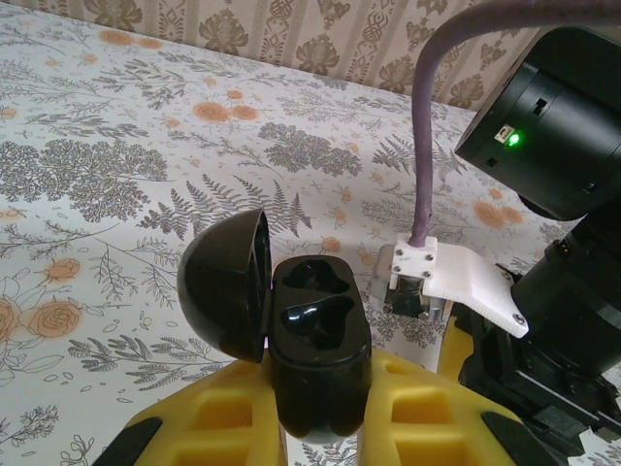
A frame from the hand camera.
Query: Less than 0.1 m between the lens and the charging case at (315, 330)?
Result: Yes
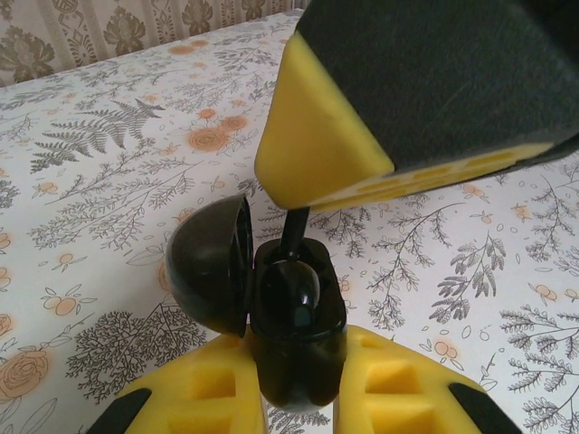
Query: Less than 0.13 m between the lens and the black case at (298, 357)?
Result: Yes
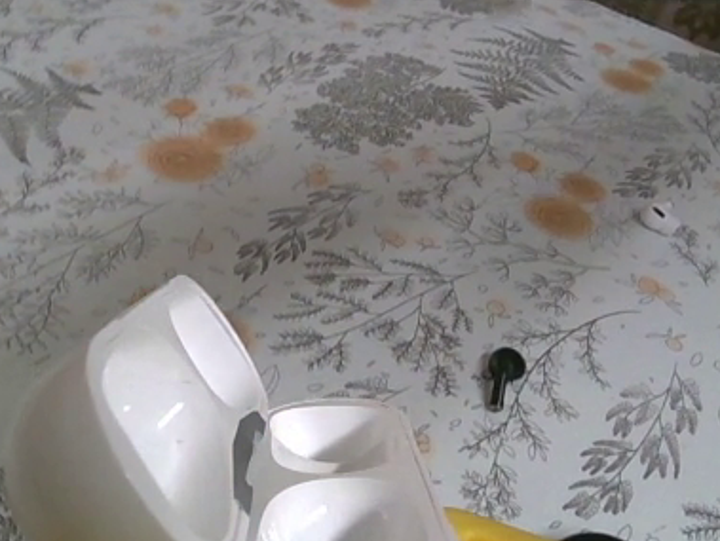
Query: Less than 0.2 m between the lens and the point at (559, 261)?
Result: No
